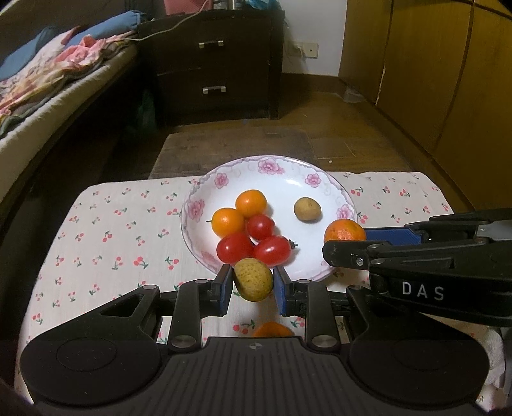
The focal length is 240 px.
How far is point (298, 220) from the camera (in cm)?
27.2
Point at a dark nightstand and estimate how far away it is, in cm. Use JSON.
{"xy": [217, 63], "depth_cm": 78.5}
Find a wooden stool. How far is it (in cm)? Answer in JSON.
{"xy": [233, 144], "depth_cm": 41.4}
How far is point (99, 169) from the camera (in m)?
0.48
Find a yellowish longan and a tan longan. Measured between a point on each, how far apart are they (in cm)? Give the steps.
Yellowish longan: pixel (253, 279), depth ≈ 14.4 cm
Tan longan: pixel (306, 208), depth ≈ 25.2 cm
Difference across the image ≈ 7.3 cm
Depth difference = 25.2 - 14.4 = 10.8 cm
Straight-line distance = sqrt(difference across the image^2 + depth difference^2) = sqrt(7.3^2 + 10.8^2) = 13.0 cm
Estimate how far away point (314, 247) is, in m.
0.25
